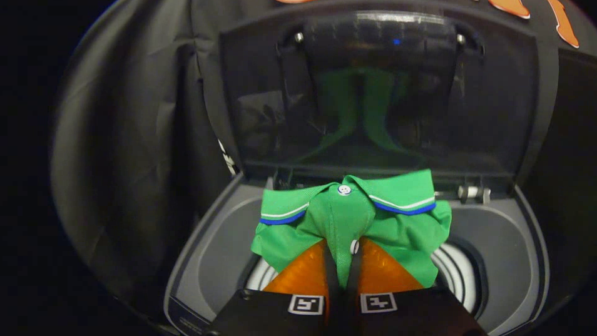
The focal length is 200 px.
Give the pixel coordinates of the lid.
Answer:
(500, 95)

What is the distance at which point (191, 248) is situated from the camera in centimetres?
18.4

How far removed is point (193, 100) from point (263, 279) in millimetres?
635

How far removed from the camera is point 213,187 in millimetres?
764

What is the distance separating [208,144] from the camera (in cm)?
68.9

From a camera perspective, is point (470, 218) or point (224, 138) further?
point (224, 138)

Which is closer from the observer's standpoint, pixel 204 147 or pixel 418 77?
pixel 418 77

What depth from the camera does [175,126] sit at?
0.585 meters

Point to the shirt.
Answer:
[350,220]

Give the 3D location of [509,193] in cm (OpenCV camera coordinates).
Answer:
(23.7, 3.9, 14.0)

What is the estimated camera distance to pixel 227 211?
8.72 inches

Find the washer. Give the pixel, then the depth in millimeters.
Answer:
[213,251], 188 millimeters

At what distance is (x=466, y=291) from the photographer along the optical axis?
0.414ft

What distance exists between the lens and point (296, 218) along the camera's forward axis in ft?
0.500

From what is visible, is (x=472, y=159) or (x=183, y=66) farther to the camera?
(x=183, y=66)

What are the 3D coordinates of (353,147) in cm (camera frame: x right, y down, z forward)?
(6.0, -2.6, 21.9)

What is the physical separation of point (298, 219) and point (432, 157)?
6.24 inches

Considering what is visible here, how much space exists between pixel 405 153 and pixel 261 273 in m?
0.234

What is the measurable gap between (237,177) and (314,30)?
223 mm

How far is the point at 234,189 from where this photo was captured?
255 mm
